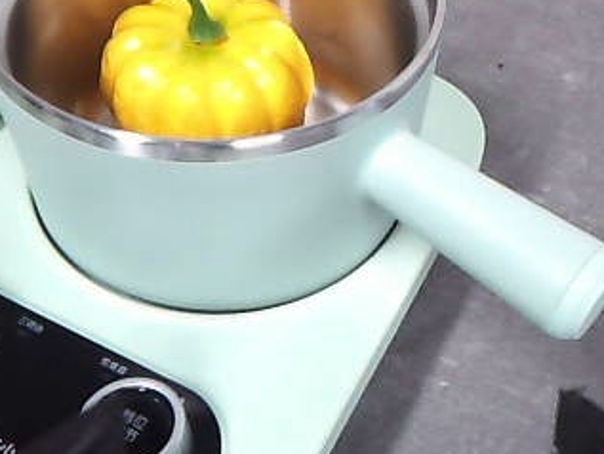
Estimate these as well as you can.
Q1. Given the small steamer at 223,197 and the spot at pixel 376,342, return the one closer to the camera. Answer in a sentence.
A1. From the camera's viewpoint, the closer of the small steamer at 223,197 and the spot at pixel 376,342 is the small steamer at 223,197.

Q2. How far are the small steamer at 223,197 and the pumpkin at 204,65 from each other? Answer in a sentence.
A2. Between the small steamer at 223,197 and the pumpkin at 204,65, the distance is 0.078 m.

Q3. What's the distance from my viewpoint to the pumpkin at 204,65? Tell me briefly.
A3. The depth of the pumpkin at 204,65 is 0.319 m.

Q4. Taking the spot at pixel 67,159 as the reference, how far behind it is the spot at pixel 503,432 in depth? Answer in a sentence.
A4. Depth-wise, the spot at pixel 503,432 exceeds the spot at pixel 67,159 by 0.078 m.

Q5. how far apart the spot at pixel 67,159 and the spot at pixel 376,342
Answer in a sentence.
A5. The spot at pixel 376,342 lies at a distance from the spot at pixel 67,159 of about 0.122 m.

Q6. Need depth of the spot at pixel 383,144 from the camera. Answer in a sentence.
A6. The distance from the camera to the spot at pixel 383,144 is 0.271 m.

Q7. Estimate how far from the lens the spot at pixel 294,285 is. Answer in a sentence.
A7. In camera coordinates, the spot at pixel 294,285 has a depth of 0.306 m.

